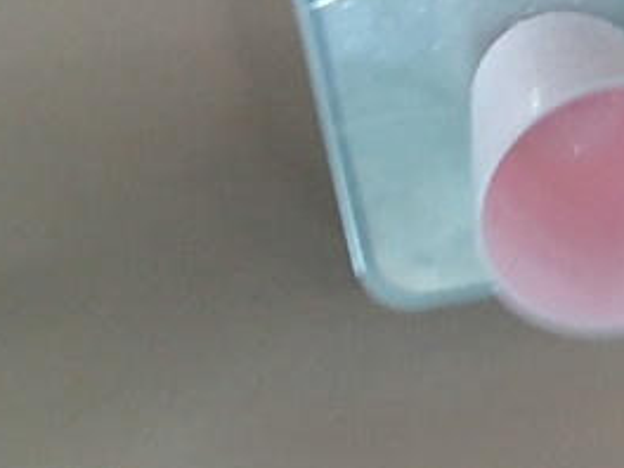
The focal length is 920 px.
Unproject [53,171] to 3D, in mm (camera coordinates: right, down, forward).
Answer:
(-96, -25, 361)

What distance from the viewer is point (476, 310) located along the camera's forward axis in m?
0.40

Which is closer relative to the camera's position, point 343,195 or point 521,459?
point 343,195

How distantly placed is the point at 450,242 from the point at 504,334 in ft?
0.28

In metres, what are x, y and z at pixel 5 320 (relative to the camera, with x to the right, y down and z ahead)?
(-0.122, 0.034, 0.398)

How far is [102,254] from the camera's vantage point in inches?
14.98

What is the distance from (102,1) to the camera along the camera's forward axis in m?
0.33

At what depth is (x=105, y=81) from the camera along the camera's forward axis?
0.34 m

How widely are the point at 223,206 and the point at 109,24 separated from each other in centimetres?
8.2

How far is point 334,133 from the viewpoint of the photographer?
1.044ft

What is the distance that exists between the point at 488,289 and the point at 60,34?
18.1 centimetres

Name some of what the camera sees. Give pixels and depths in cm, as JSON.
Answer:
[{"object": "silver digital scale", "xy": [395, 192], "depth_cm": 32.8}]

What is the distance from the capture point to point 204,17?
32.7 cm

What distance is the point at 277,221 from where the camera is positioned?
1.220 feet

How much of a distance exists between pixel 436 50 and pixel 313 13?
42 millimetres

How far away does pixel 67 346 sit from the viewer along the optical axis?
1.330 ft

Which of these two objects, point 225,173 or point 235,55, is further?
point 225,173
